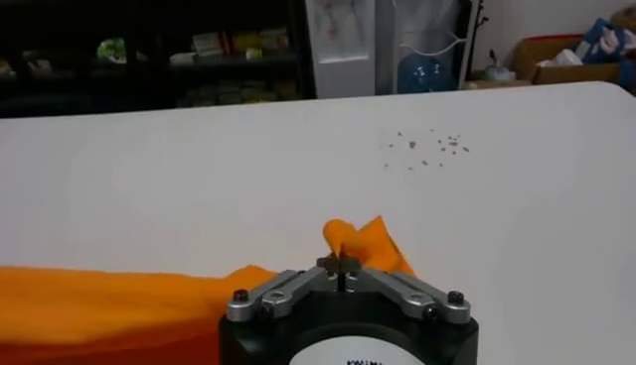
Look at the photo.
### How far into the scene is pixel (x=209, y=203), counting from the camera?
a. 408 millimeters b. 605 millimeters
a

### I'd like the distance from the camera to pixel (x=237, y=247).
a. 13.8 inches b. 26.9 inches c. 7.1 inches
a

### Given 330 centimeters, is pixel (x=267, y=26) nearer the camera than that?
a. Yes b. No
a

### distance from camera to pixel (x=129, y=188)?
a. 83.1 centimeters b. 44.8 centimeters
b

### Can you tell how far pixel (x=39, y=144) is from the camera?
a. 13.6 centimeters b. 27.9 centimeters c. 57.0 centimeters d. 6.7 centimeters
c

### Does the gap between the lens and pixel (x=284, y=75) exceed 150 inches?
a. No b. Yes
a

